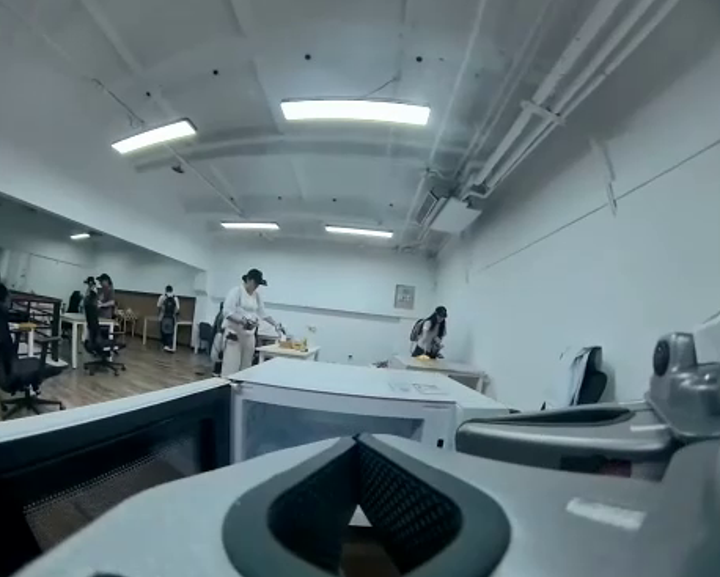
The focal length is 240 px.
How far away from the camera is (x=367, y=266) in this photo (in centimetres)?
569.6

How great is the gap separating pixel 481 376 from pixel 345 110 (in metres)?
3.258

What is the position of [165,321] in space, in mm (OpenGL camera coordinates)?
(-4565, -642, -4564)

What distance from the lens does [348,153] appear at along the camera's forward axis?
3.101 meters

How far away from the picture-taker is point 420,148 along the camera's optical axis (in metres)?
2.946

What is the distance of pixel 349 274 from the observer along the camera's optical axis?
565.2 centimetres

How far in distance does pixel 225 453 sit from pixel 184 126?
3.048 meters

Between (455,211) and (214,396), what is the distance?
12.234ft

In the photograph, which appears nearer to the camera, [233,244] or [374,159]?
[374,159]

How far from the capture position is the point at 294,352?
97.52 inches

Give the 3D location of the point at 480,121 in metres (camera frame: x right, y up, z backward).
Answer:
(1.356, 1.925, -2.334)

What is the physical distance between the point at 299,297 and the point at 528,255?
4591 millimetres

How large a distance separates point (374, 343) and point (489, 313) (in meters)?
2.878

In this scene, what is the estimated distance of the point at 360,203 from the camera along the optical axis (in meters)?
4.611

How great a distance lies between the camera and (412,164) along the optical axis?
126.68 inches

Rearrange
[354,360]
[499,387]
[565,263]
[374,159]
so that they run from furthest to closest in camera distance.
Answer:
[354,360], [374,159], [499,387], [565,263]

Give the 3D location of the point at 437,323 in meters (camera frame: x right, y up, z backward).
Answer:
(1.139, -0.487, -3.356)

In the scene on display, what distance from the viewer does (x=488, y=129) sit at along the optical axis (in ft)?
7.289

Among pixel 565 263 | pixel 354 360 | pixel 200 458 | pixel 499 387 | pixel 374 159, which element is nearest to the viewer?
pixel 200 458

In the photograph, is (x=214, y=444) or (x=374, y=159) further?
(x=374, y=159)

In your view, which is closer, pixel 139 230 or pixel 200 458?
pixel 200 458

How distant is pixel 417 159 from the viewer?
3139 mm

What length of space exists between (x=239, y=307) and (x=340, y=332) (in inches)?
118.13
